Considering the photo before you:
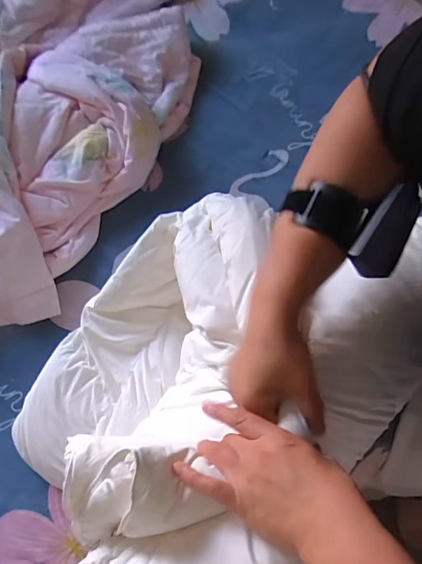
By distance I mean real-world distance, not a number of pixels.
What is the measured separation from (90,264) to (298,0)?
767mm

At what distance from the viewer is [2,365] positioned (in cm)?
66.3

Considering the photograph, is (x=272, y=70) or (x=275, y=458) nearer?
(x=275, y=458)

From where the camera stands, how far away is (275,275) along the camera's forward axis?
34.4cm

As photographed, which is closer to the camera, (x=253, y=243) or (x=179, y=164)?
(x=253, y=243)

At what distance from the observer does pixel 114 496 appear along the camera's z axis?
301 mm

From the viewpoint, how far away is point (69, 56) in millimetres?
854

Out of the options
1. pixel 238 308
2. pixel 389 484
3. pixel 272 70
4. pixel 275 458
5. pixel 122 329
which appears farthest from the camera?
pixel 272 70

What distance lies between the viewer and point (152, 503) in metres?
0.275

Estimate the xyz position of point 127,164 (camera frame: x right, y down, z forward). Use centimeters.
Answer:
(-16.1, -19.9, 77.7)

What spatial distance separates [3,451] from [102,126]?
61.0cm

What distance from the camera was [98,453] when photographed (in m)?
0.333

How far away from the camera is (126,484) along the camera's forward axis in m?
0.288

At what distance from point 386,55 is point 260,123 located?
60.7 cm

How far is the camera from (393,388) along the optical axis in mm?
393

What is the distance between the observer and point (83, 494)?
32.1 cm

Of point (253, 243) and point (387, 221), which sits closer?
point (387, 221)

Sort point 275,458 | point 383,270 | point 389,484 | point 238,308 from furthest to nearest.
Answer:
1. point 389,484
2. point 238,308
3. point 383,270
4. point 275,458

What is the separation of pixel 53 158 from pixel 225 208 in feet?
1.382

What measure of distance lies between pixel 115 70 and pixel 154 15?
0.463ft

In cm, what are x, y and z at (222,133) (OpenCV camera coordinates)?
(1.5, -28.6, 90.7)

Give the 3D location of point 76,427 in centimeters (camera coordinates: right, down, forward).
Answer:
(-20.4, 22.2, 54.1)

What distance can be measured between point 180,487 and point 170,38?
881 mm
